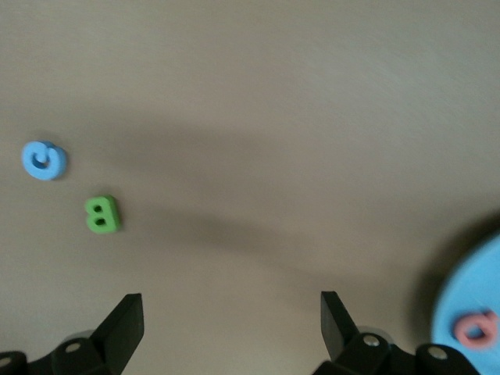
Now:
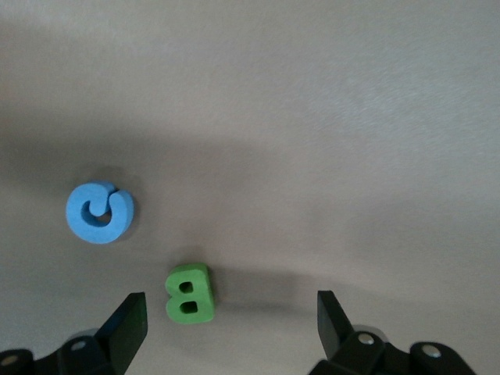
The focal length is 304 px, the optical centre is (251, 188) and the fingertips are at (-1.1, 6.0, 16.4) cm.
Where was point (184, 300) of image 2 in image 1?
[97, 217]
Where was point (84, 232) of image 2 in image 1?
[33, 172]
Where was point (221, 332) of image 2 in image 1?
[125, 242]
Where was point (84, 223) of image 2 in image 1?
[32, 165]
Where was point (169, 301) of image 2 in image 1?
[87, 216]
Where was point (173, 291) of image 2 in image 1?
[90, 211]
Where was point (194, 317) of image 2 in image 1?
[103, 229]
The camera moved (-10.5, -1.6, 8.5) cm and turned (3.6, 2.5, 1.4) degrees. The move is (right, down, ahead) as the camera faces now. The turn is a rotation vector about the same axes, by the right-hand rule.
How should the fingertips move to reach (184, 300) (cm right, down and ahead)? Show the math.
Same point in image 1: (97, 217)
Lens distortion: small
Corrected for the turn = (97, 217) rotated by (-3.6, -2.5, -1.4) degrees = (80, 241)
Shift in x = 80 - 184 = -104 px
Pixels from centre = 80 - 251 = -171 px
Depth = (focal length · move right - pixels from centre · move ahead) / shift = (304 · (-10.5) - (-171) · 8.5) / (-104) = (-3192 - (-1453.5)) / (-104) = -1738.5 / (-104) = 16.7 cm
Right of the camera = (x - centre x) · depth / focal length = (184 - 251) · 16.7 / 304 = -3.7 cm
Down from the camera = (y - centre y) · depth / focal length = (300 - 188) · 16.7 / 304 = 6.2 cm
From the fingertips = (right, down, depth) - fingertips = (-3.7, 6.2, 16.7) - (-1.1, 6.0, 16.4) = (-2.6, 0.2, 0.3) cm
Would the fingertips close on that exact spot? maybe
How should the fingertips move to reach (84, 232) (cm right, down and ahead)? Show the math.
Same point in image 1: (33, 172)
Lens distortion: small
Corrected for the turn = (33, 172) rotated by (-3.6, -2.5, -1.4) degrees = (12, 197)
Shift in x = 12 - 84 = -72 px
Pixels from centre = 12 - 251 = -239 px
Depth = (focal length · move right - pixels from centre · move ahead) / shift = (304 · (-10.5) - (-239) · 8.5) / (-72) = (-3192 - (-2031.5)) / (-72) = -1160.5 / (-72) = 16.1 cm
Right of the camera ≈ -9.0 cm
Down from the camera ≈ 2.3 cm
From the fingertips = (right, down, depth) - fingertips = (-9.0, 2.3, 16.1) - (-1.1, 6.0, 16.4) = (-7.9, -3.7, -0.3) cm
Would the fingertips close on that exact spot? no
